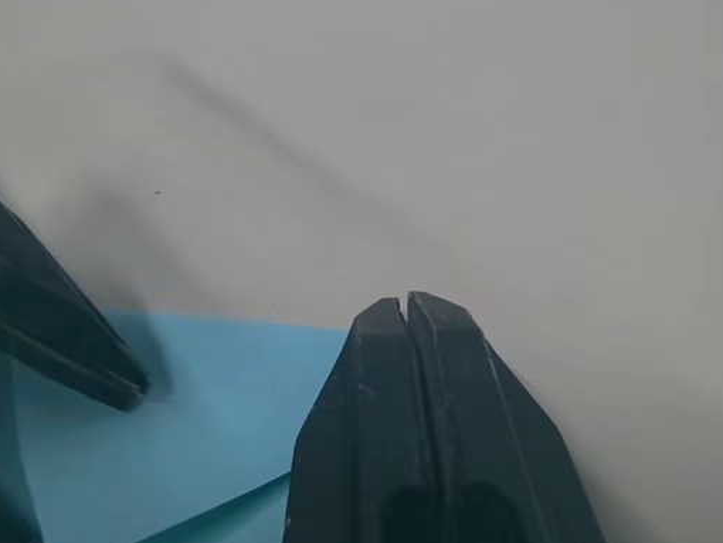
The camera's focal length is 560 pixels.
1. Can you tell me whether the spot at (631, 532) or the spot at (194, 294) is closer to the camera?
the spot at (631, 532)
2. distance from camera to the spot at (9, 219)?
4.0 inches
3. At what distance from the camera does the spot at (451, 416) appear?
2.4 inches
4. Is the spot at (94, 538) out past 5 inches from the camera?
no
